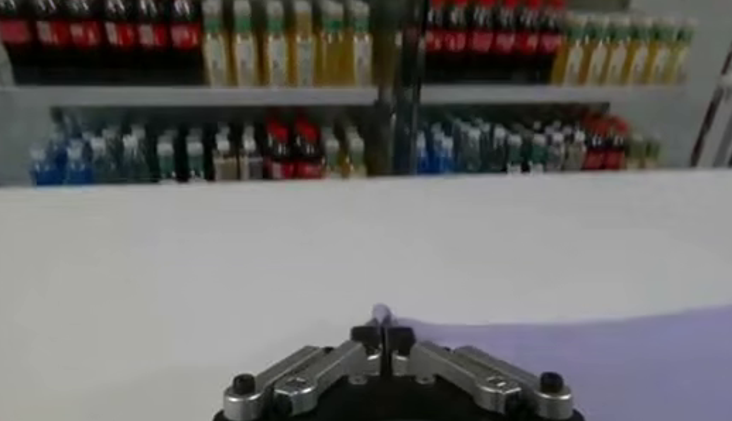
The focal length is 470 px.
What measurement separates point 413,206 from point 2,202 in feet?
1.116

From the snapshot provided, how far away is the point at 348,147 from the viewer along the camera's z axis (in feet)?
4.294

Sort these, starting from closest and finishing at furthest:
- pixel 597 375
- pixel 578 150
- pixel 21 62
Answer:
1. pixel 597 375
2. pixel 21 62
3. pixel 578 150

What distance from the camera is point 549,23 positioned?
129.6 cm

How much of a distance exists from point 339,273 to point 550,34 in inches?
48.85

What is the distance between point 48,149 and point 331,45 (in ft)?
2.493

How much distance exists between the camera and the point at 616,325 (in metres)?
0.290

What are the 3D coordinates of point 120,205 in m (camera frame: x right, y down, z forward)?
(-0.203, -0.004, 0.378)

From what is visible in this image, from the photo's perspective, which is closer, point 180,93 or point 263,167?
point 180,93

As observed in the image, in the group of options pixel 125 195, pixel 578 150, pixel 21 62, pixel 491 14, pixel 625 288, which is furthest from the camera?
pixel 578 150

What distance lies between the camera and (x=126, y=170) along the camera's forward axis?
1.163 m

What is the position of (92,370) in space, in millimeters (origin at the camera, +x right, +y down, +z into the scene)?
(-135, 79, 224)

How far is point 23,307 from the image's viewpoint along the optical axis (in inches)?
10.22

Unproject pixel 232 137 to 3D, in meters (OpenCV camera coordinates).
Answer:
(-0.376, -0.203, 1.302)

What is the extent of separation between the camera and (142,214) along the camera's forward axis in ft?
1.210

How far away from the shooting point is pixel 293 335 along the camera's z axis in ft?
0.847

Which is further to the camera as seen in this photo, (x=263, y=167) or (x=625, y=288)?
(x=263, y=167)

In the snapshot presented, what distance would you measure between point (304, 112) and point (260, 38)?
29.9 cm

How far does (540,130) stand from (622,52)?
307 millimetres

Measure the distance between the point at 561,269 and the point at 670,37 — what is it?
140.0 cm

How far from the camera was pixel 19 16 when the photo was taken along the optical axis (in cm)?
100.0

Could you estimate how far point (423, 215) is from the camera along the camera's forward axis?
0.402 metres

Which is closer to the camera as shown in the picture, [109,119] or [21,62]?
[21,62]
